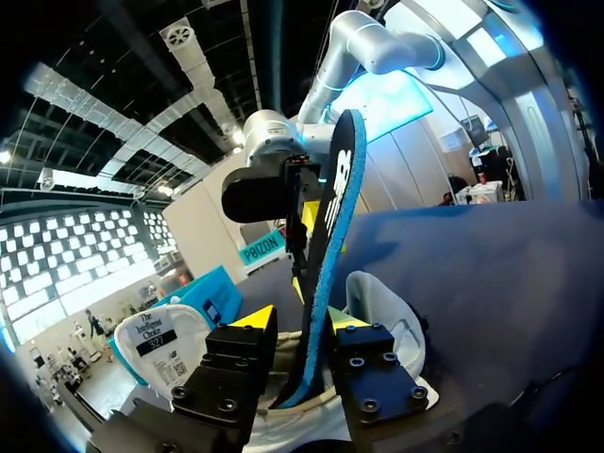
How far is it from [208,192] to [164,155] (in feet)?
16.131

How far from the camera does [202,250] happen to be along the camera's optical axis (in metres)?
2.357

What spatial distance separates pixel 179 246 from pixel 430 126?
4.015 metres

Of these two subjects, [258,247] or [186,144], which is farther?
[186,144]

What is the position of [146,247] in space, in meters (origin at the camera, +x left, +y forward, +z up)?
(5.833, 5.911, -0.629)

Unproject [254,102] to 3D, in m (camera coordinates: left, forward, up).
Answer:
(1.476, 5.298, 4.113)

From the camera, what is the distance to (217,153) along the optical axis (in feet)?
20.797

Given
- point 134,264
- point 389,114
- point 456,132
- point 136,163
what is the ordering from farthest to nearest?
point 134,264 > point 136,163 > point 456,132 > point 389,114

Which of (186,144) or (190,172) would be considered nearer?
(186,144)

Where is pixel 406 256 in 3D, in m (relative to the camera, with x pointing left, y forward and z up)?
(-0.208, 0.352, -0.049)

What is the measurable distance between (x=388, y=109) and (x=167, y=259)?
437.2cm

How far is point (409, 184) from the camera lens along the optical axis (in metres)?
2.219

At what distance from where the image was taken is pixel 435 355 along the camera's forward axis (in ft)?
0.423

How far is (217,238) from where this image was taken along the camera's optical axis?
2345 mm

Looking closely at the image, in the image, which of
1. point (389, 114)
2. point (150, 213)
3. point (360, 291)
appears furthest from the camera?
point (150, 213)

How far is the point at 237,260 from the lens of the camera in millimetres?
2370

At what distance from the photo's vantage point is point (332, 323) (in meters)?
0.090

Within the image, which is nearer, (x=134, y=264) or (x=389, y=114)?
(x=389, y=114)

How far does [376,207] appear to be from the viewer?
2.188 metres

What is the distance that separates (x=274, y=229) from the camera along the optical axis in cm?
183.5

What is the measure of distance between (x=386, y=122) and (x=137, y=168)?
7.523 metres

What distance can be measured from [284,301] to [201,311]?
199mm

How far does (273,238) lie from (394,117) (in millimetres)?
1597
